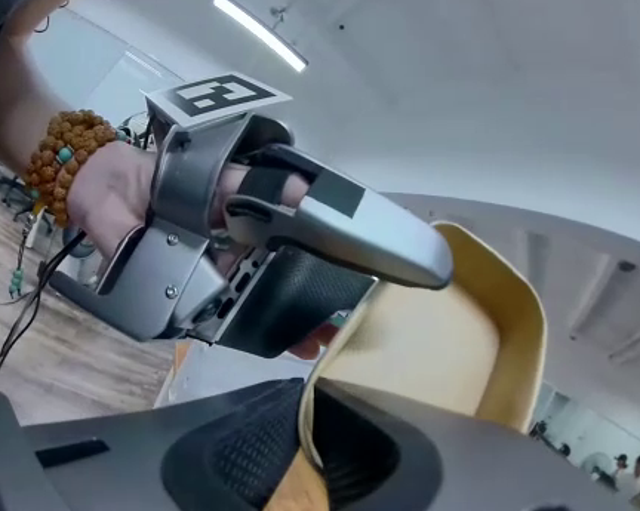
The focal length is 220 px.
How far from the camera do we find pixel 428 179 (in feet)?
5.26

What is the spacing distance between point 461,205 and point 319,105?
2472mm

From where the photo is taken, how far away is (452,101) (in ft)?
5.73

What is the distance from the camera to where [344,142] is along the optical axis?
292.5 centimetres

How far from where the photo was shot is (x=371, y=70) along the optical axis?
209.7 centimetres

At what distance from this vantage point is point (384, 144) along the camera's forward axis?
2.22 m

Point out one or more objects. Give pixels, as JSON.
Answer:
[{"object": "tan food container", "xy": [430, 344]}]

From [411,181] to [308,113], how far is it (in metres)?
2.05

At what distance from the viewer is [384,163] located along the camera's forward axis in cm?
208.7

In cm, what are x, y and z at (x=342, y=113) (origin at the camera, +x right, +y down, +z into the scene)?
(34.8, -202.8, 290.8)

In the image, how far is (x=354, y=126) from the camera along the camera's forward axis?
293.6 centimetres

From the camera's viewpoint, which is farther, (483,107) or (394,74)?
(394,74)

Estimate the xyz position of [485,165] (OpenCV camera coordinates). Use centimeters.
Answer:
(111.3, -61.9, 128.2)

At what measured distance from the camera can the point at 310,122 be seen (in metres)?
3.00

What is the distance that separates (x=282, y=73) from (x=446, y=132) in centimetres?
210.6

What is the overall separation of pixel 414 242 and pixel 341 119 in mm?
3552

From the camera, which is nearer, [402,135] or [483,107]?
[483,107]
